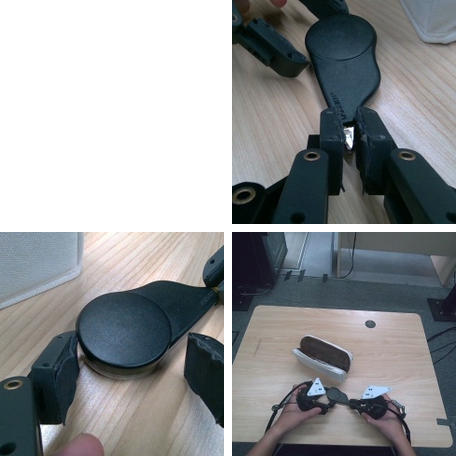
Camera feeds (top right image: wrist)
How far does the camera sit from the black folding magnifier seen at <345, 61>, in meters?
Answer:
0.108
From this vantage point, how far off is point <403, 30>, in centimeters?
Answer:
15.8
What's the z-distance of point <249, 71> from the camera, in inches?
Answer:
6.1
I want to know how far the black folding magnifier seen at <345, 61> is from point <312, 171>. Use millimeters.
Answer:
66
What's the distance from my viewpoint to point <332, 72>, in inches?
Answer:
4.1
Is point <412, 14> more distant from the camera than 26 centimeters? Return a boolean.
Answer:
false
